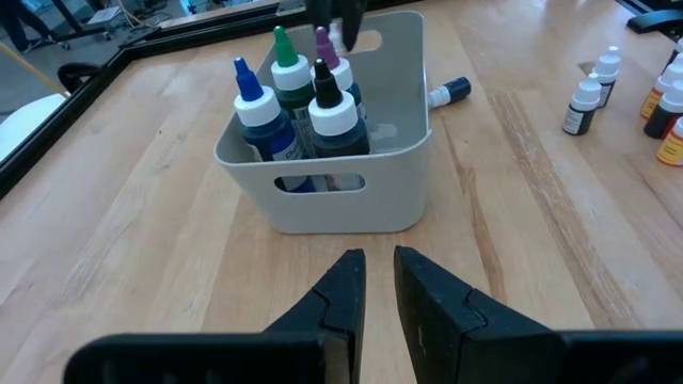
Moving straight along its axis, the tool tip reaches the level of the small bottle at pixel (587, 95) after 16.8 centimetres.
To grasp the small bottle at pixel (587, 95), the jaws have to slide right.
Looking through the wrist camera, the vertical separation between the gripper's forward line and the small bottle at pixel (587, 95) is 3.9 centimetres up.
